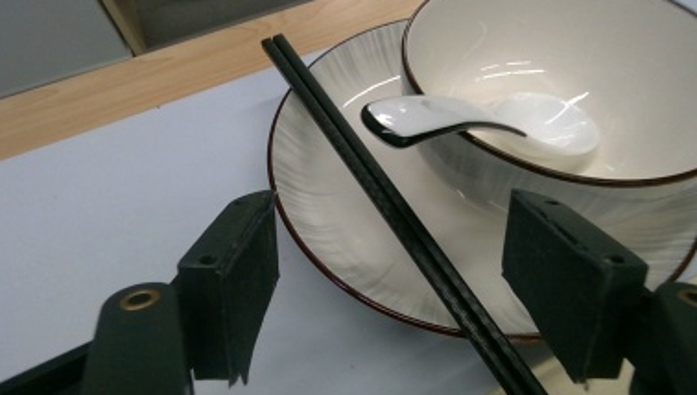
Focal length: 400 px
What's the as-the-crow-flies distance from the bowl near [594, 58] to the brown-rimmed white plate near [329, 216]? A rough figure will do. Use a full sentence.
The distance separating the bowl near [594, 58] and the brown-rimmed white plate near [329, 216] is roughly 134 millimetres.

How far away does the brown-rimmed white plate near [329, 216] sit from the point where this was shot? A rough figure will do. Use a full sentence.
The brown-rimmed white plate near [329, 216] lies at roughly 178 millimetres from the camera.

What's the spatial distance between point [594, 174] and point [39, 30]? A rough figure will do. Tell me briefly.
Between point [594, 174] and point [39, 30], the distance is 1312 millimetres.

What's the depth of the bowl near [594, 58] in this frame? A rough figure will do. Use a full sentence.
The bowl near [594, 58] has a depth from the camera of 170 millimetres.

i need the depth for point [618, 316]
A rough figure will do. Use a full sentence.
From the viewpoint of this photo, point [618, 316] is 69 millimetres away.

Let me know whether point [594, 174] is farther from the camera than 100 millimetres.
yes

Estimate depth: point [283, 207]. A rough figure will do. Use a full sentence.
In this image, the depth of point [283, 207] is roughly 158 millimetres.

